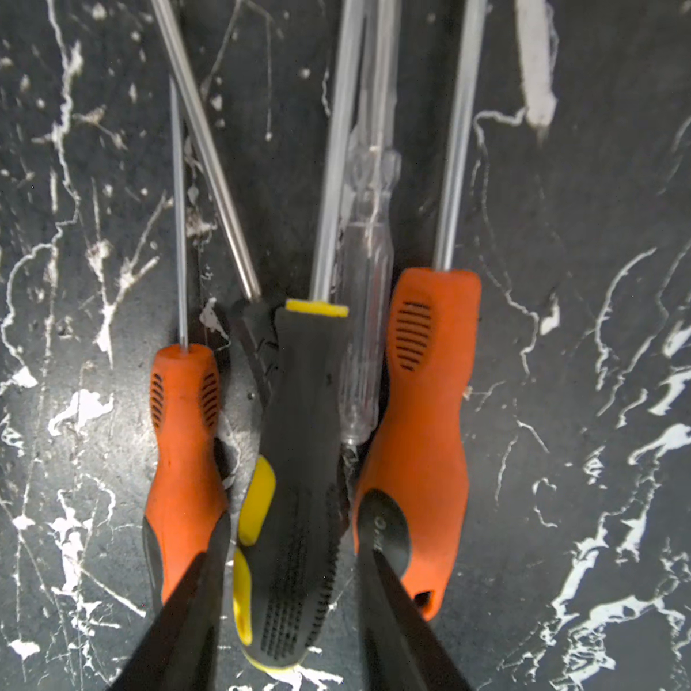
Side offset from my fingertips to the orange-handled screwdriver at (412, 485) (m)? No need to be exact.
Probably 0.03 metres right.
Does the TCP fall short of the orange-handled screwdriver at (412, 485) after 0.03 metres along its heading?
No
